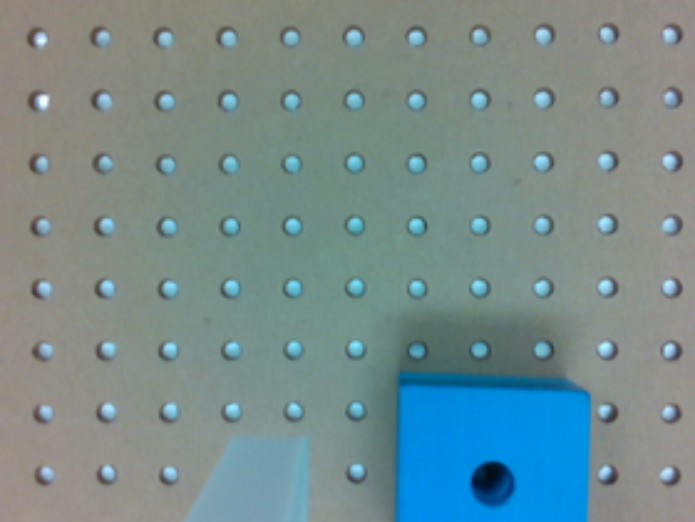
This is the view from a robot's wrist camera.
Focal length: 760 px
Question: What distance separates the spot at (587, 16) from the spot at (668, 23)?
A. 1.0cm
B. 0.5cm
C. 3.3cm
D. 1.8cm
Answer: C

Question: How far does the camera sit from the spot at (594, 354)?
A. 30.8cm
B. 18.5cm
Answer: A

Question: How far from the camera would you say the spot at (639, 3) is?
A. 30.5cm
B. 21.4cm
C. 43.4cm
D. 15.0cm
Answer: A

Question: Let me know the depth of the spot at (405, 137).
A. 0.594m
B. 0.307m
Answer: B

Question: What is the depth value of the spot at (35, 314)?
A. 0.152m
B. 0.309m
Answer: B

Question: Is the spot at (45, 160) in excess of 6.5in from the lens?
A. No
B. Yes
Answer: B

